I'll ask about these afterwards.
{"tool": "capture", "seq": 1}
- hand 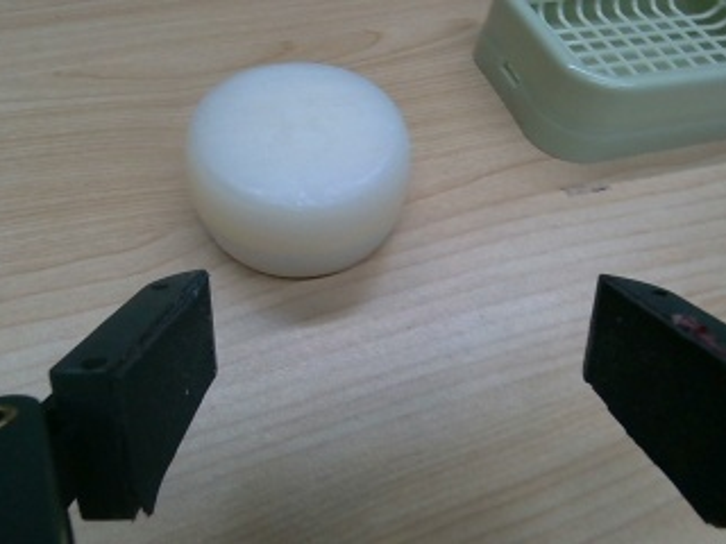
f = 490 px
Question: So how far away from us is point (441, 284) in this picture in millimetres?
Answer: 157 millimetres

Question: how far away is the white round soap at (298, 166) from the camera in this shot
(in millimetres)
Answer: 131 millimetres

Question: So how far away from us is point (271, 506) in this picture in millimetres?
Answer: 118 millimetres

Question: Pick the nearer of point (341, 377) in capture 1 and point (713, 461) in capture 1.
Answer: Point (713, 461) in capture 1

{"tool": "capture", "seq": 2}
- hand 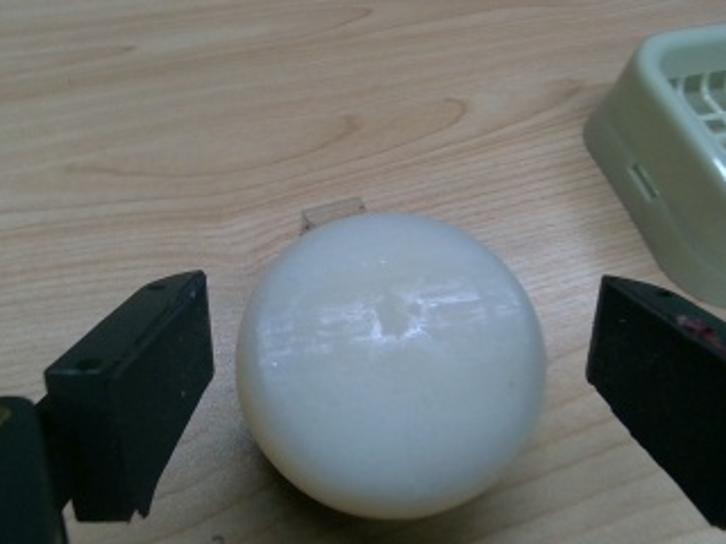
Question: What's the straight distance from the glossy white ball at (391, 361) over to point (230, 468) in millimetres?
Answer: 53 millimetres

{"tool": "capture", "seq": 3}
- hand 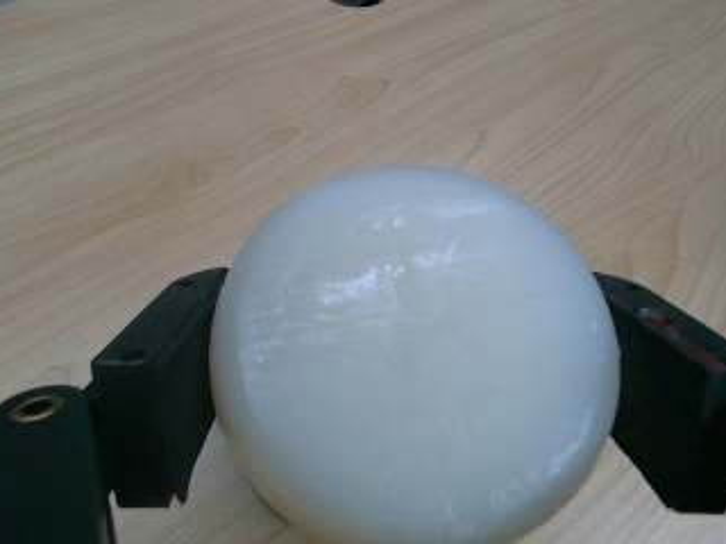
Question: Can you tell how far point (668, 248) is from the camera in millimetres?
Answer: 249 millimetres

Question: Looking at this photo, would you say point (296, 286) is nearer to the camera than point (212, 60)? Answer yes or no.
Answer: Yes

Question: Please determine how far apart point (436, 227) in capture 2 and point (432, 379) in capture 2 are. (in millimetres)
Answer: 36 millimetres

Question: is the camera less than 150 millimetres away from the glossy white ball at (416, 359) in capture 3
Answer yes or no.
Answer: Yes

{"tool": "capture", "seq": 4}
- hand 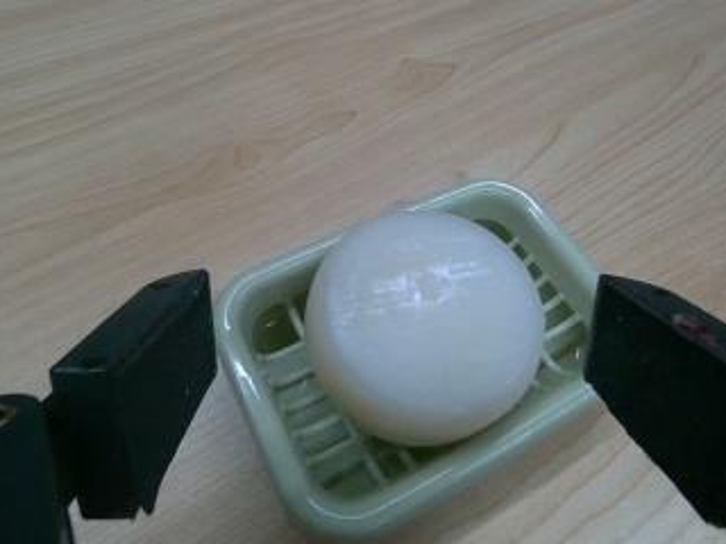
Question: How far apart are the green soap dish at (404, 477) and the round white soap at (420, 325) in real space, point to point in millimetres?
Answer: 42 millimetres

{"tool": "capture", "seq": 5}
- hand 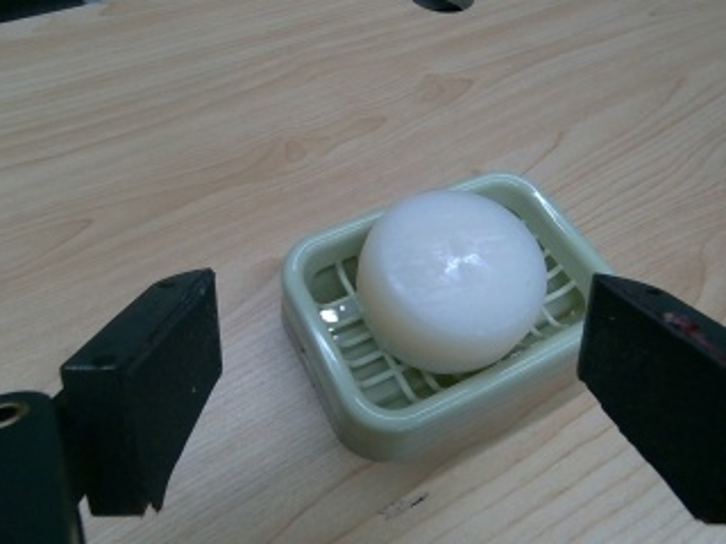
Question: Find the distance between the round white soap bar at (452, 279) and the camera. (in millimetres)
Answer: 164 millimetres

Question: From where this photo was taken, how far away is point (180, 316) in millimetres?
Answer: 79 millimetres

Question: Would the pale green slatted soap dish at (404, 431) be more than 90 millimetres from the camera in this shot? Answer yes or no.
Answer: Yes

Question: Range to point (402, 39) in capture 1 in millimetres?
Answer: 230 millimetres

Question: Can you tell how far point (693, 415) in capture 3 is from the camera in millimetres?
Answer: 70 millimetres

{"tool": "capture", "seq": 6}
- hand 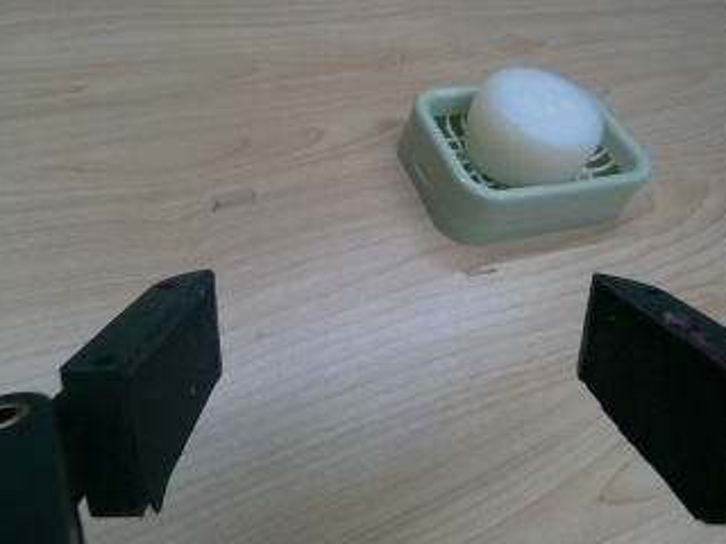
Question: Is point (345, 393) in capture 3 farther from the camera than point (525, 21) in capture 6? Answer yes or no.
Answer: No

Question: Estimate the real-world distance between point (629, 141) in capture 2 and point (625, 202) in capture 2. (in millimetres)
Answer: 20 millimetres

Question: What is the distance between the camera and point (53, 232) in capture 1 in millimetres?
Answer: 155 millimetres

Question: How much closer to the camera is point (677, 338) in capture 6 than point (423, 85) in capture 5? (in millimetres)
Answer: 228 millimetres

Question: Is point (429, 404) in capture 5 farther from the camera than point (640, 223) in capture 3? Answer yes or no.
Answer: No

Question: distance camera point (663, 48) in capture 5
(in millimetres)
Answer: 349 millimetres

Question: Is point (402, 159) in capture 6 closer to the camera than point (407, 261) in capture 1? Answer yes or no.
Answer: No

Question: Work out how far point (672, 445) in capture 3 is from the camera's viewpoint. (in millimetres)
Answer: 73 millimetres

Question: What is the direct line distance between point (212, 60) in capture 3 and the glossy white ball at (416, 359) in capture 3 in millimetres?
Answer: 269 millimetres

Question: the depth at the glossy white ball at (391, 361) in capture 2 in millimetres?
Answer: 97 millimetres

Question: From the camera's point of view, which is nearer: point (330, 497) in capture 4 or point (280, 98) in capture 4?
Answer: Point (330, 497) in capture 4

